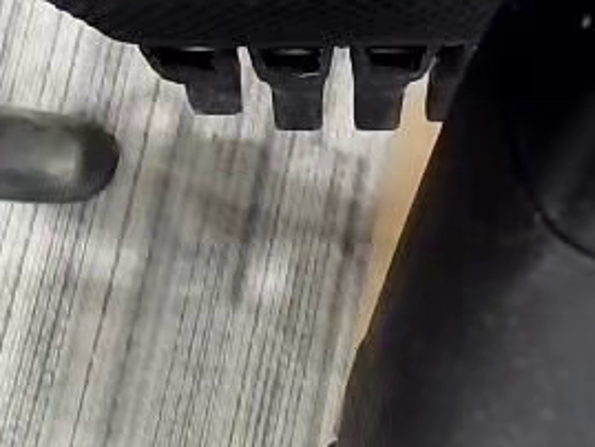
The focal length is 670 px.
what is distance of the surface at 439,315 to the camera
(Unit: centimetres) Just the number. 7.0
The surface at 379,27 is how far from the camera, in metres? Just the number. 0.087
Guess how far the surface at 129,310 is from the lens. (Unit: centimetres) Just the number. 52.8
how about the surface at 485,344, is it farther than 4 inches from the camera No.
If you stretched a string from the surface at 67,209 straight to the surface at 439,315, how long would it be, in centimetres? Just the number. 48.7
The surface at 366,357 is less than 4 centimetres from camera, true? No.
